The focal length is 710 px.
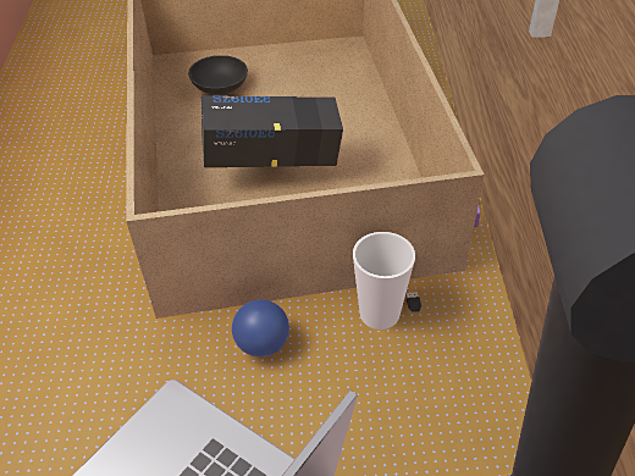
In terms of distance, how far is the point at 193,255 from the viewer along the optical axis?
824 millimetres

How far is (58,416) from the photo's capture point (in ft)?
2.636

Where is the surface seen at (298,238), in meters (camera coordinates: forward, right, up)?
(0.834, -0.021, -0.001)

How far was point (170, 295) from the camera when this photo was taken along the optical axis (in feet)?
2.845

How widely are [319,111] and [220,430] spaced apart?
0.446 m

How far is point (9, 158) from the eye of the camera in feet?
3.636

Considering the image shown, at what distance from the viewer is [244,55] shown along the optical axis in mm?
1290

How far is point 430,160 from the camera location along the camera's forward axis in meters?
0.997

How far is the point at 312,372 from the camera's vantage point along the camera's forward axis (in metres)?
0.832

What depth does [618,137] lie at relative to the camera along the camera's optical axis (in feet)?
0.882

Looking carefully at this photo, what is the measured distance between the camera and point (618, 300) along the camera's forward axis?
25.2 centimetres

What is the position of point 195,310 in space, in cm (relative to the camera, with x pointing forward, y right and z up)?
(89.5, -14.9, -9.0)

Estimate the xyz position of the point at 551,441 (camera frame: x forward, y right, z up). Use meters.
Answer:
(0.374, 0.126, -0.110)
